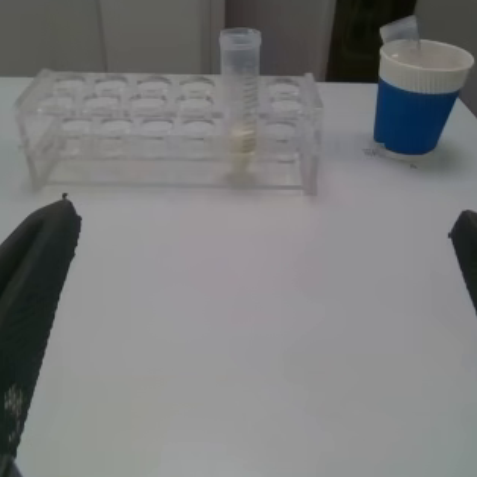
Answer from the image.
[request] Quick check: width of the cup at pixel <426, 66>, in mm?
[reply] 63 mm, roughly.
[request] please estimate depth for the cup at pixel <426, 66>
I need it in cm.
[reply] Maybe 43.3 cm.
